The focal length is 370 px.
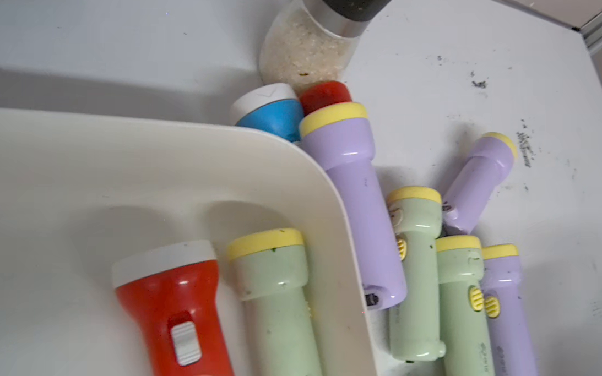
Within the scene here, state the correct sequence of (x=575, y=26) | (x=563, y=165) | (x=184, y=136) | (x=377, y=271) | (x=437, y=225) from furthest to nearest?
(x=575, y=26), (x=563, y=165), (x=437, y=225), (x=377, y=271), (x=184, y=136)

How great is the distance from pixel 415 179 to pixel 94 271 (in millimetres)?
250

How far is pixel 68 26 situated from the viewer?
27.0cm

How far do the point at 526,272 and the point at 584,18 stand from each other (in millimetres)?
544

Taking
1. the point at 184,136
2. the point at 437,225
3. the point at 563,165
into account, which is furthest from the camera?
the point at 563,165

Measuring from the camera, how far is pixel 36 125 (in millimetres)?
171

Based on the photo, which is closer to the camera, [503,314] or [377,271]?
[377,271]

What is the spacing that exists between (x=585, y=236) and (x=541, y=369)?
0.642 feet

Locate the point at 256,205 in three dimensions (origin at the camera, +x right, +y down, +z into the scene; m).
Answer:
(-0.026, 0.012, 0.255)

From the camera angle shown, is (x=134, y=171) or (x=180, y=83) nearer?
(x=134, y=171)

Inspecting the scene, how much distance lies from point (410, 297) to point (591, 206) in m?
0.370

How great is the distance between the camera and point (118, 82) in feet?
0.877

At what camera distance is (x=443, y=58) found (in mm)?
420

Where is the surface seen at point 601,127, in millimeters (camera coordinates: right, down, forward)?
(480, -92, 526)

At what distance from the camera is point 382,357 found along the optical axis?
259mm

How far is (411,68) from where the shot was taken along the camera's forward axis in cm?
39.1

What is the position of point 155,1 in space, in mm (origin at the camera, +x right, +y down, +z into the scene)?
(-99, -122, 302)

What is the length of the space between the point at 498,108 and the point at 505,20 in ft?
0.542

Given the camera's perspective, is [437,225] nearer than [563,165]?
Yes

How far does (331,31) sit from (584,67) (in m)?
0.563

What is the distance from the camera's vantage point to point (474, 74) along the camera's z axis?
0.434 metres

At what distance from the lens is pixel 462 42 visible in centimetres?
44.6

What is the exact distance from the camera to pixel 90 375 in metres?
0.199
